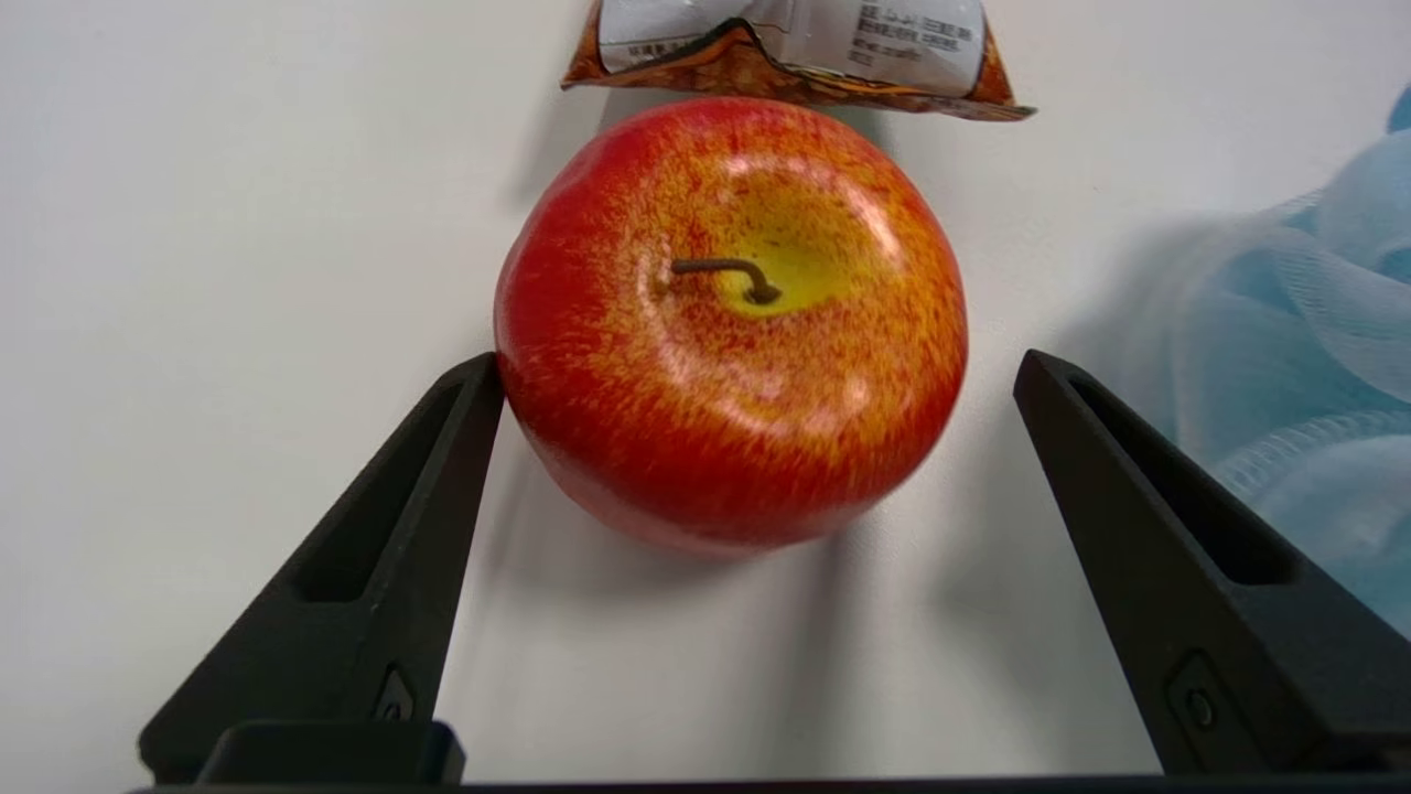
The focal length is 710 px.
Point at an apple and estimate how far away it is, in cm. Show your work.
Location: (732, 301)
Opposite edges: (503, 376), (957, 272)
Size in the image = √((957 - 503)² + (376 - 272)²) = 466 px
True size ≈ 7.2 cm
Depth = focal length × true size / size in the image = 710 × 7.2 / 466 = 11.0 cm
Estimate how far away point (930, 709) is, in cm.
15.9
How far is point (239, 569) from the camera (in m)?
0.16
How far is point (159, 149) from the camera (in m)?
0.18
